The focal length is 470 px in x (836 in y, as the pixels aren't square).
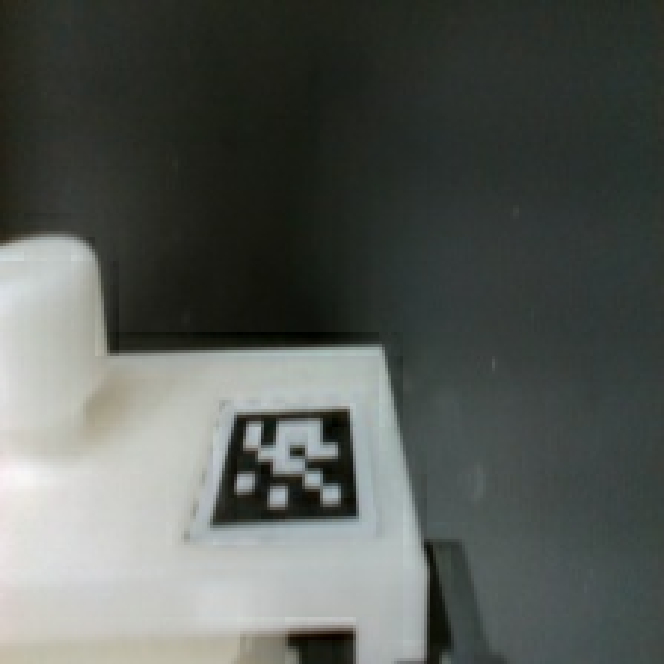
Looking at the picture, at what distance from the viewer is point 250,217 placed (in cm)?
14.2

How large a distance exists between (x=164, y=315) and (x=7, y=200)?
5.0 centimetres

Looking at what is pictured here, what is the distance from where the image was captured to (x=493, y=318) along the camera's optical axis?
0.482 feet

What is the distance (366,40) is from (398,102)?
1.4 cm

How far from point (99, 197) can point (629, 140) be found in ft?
0.515

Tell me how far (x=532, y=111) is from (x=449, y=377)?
2.00 inches

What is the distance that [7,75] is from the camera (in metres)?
0.136

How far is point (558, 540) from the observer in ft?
0.527

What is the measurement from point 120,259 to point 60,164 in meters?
0.022

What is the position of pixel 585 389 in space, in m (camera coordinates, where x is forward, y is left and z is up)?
(0.151, -0.080, -0.011)

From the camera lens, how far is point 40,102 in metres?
0.137

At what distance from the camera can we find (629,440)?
154mm

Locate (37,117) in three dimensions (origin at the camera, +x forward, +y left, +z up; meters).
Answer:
(0.138, 0.088, 0.035)

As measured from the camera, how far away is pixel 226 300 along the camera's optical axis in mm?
147

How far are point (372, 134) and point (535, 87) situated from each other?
0.047 metres

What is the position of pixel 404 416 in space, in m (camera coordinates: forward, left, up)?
(0.153, -0.022, -0.017)

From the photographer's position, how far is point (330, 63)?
0.134m

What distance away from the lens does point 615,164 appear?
0.138 m
